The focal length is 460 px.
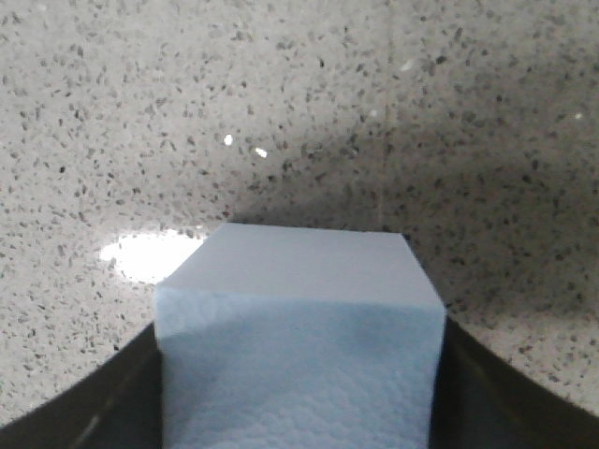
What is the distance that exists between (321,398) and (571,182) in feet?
0.343

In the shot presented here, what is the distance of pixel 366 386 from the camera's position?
3.63 inches

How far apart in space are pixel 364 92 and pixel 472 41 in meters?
0.034

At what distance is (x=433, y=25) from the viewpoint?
0.453ft

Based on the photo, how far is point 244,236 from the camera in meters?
0.137

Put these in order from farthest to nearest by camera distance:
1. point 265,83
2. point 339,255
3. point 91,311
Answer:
1. point 91,311
2. point 265,83
3. point 339,255

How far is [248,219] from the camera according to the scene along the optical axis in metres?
0.156

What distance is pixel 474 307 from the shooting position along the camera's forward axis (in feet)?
0.503

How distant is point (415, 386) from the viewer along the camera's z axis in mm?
92

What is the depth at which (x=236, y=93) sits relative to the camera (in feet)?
0.485

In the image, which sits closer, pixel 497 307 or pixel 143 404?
pixel 143 404

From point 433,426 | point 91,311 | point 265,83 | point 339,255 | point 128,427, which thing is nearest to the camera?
point 128,427

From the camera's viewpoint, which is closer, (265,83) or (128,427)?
(128,427)

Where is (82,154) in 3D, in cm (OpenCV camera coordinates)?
(-7.2, -2.0, 15.7)

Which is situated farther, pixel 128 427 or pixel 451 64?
pixel 451 64

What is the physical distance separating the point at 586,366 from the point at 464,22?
117mm

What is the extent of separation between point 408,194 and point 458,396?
0.074m

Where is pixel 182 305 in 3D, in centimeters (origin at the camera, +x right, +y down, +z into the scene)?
(-2.3, 1.8, 9.2)

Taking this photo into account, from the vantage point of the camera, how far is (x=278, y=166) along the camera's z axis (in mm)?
151

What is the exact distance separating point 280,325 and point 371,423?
27 millimetres

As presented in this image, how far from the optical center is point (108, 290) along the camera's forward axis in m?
0.166

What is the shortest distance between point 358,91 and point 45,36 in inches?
4.05

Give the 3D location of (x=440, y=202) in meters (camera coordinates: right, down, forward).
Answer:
(0.046, -0.004, 0.148)
